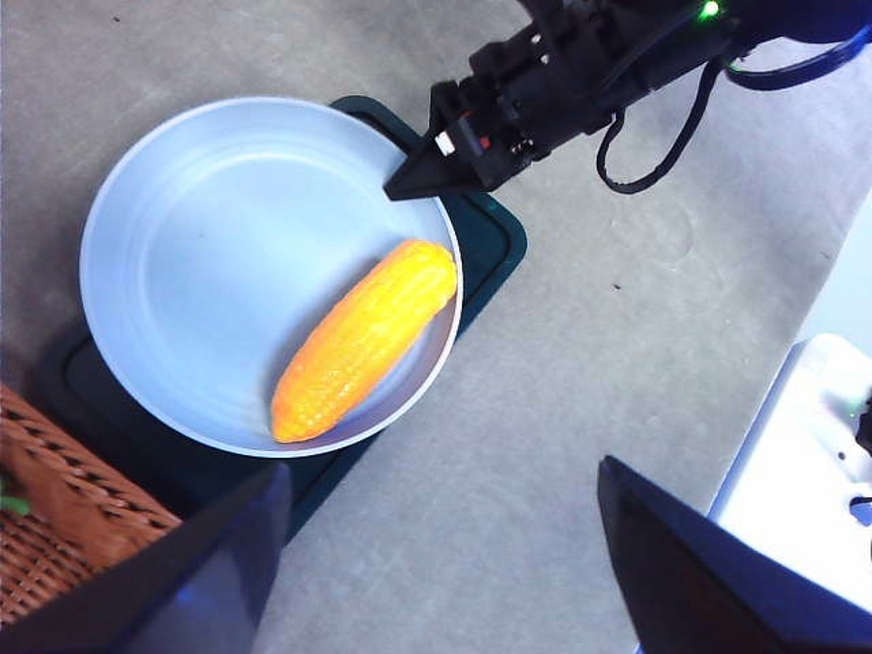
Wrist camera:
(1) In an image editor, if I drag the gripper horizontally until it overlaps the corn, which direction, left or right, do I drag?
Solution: Left
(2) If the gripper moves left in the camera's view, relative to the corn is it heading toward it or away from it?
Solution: Toward it
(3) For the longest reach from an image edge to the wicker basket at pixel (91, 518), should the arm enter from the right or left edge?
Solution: Right
